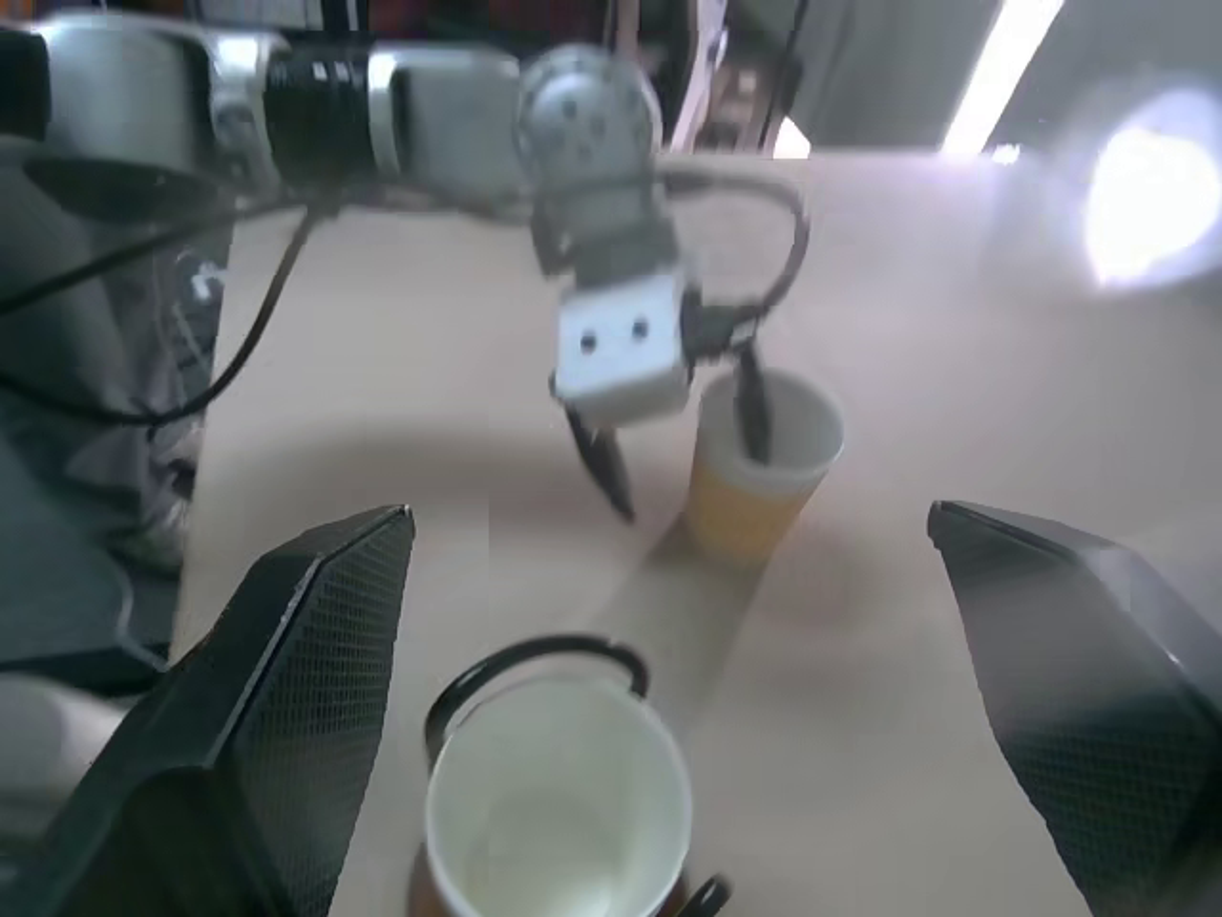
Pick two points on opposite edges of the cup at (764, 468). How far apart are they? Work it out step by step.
Real span ≈ 10.4 cm
Endpoints: (750, 564), (779, 371)
Apparent span = √((779 - 750)² + (564 - 371)²) = 195 px
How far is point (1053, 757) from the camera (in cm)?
7.4
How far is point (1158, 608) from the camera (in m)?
0.068
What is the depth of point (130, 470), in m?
1.005
